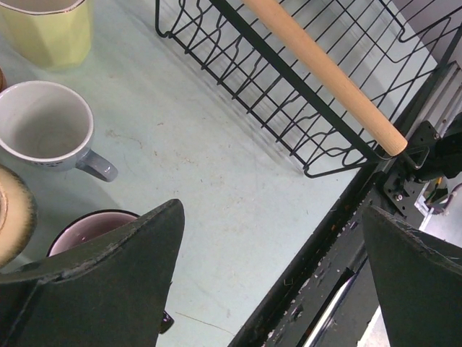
Input: If someone looks at this photo as it is, which side, right or left, should they search for the mug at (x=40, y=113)?
Output: Left
Input: To lose sight of the mug as quickly as possible by panning, which way should the camera go, right or left?
Output: Right
